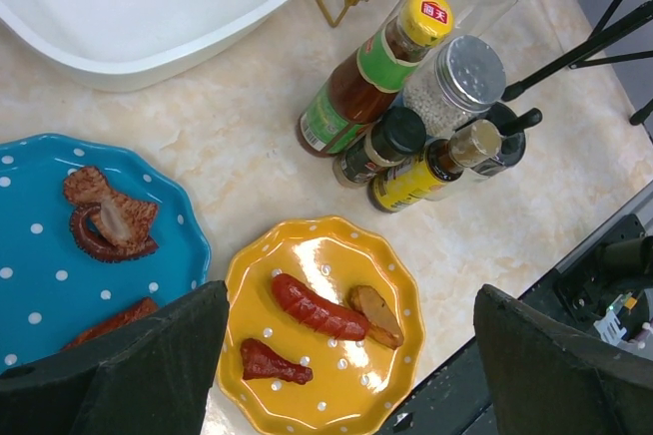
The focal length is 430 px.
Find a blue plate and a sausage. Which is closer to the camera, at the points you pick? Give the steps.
Blue plate: pixel (14, 289), depth ≈ 29.7 cm
Sausage: pixel (331, 319), depth ≈ 36.0 cm
Compare the depths: 29.7 < 36.0
Answer: blue plate
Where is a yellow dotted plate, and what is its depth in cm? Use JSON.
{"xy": [331, 411], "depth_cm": 37.4}
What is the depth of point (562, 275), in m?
0.526
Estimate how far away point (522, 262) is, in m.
0.509
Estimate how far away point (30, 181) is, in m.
0.313
